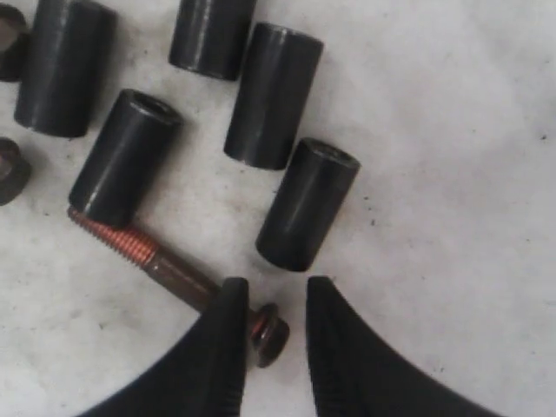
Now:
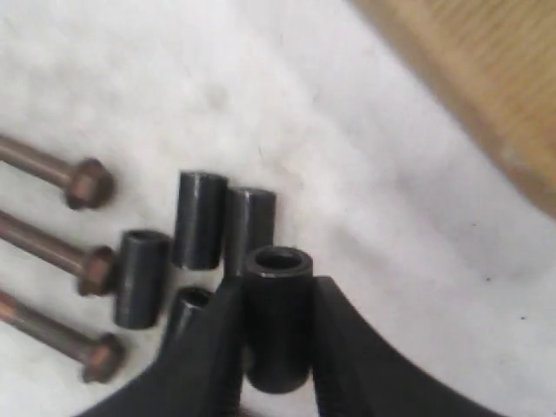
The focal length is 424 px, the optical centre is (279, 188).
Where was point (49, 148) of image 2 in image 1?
out of view
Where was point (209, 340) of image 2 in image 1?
on the gripper
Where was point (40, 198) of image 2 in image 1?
out of view
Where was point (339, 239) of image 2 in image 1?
[409, 63]
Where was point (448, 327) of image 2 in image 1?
[519, 203]
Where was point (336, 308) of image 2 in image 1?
on the gripper
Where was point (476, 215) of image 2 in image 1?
out of view
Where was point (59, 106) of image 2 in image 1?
out of view
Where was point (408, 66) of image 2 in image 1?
out of view
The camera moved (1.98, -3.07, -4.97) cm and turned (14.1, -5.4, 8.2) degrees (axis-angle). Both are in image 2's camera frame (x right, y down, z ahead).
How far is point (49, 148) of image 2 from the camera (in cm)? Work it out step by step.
In image 1: out of view, so can't triangulate
Estimated depth ≈ 17.2 cm
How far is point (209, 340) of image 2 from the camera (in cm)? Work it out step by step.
In image 1: it moves with the camera, so can't triangulate
Estimated depth ≈ 8.2 cm
